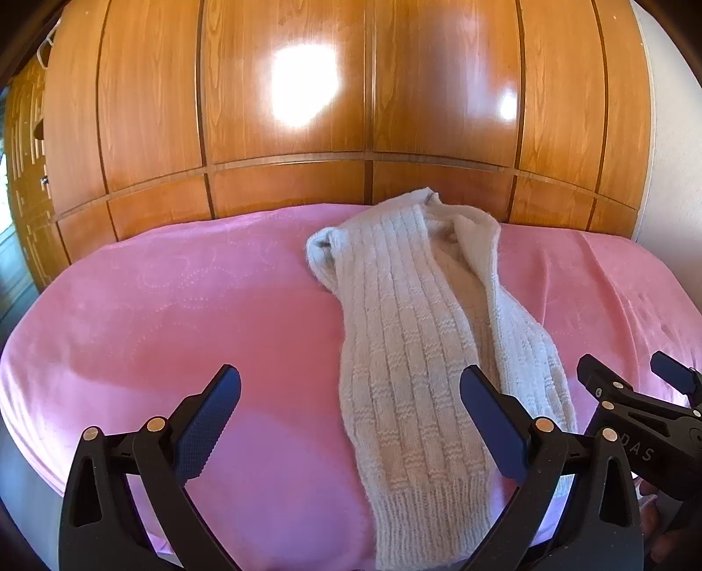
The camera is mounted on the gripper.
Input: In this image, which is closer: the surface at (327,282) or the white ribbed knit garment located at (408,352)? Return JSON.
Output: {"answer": "white ribbed knit garment located at (408,352)"}
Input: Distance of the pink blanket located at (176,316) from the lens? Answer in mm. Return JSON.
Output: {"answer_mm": 289}
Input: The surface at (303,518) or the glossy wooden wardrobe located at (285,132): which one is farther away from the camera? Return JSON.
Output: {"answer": "glossy wooden wardrobe located at (285,132)"}
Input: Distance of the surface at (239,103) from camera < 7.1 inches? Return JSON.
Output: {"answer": false}
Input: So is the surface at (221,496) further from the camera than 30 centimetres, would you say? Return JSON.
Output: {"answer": false}
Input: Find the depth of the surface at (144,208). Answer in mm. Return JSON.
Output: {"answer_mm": 533}
